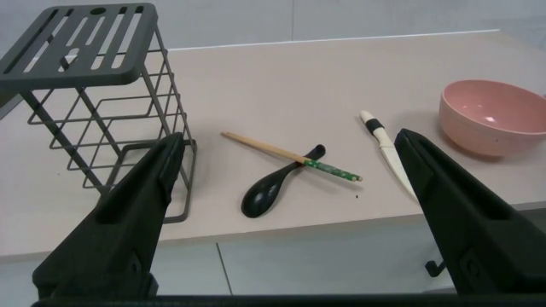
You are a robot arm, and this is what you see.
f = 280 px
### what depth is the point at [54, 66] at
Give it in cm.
It's 23.5 cm away.

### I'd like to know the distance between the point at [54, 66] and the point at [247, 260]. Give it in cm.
That's roughly 31.8 cm.

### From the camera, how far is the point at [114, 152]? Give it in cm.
Estimated at 44.8 cm.

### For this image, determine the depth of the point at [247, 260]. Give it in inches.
Approximately 15.8 in.

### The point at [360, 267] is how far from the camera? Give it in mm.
I'd estimate 460 mm.

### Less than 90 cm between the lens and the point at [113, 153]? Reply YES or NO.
YES

